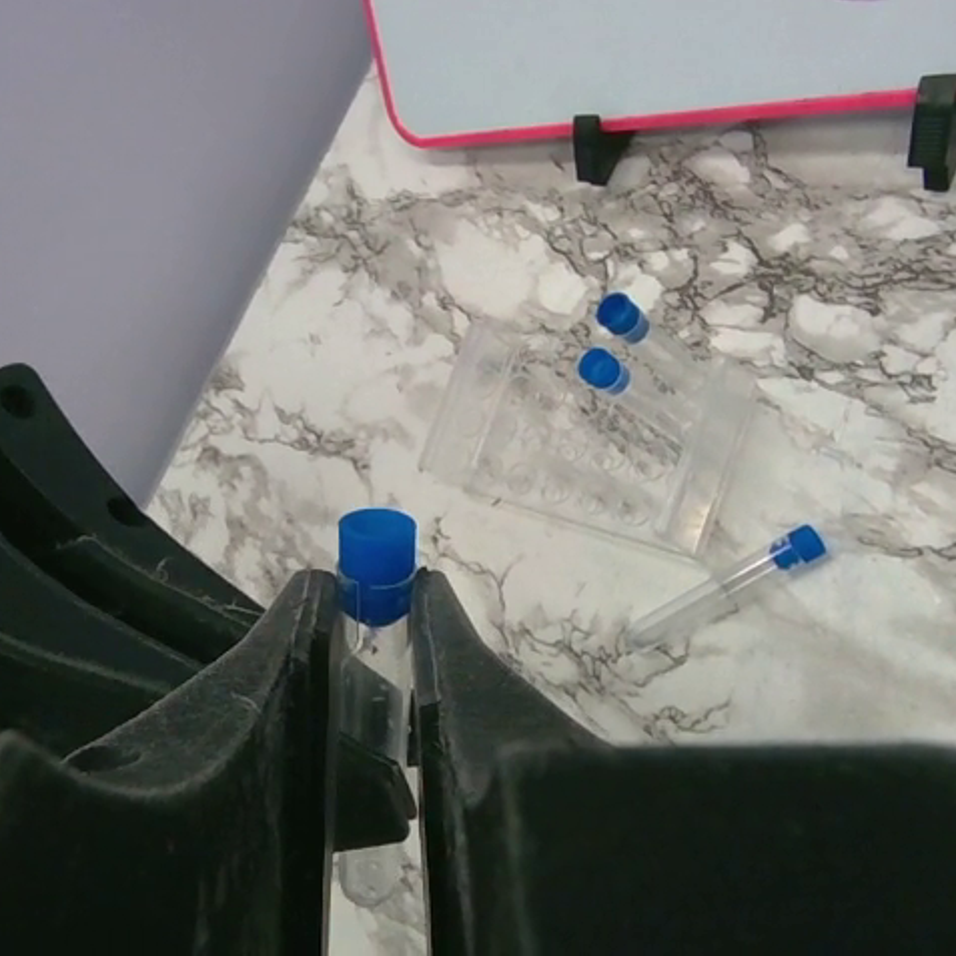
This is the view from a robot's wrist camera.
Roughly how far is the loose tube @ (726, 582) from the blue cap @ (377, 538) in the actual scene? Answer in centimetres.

23.8 cm

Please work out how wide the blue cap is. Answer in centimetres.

1.3 cm

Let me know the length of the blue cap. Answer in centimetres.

2.0 cm

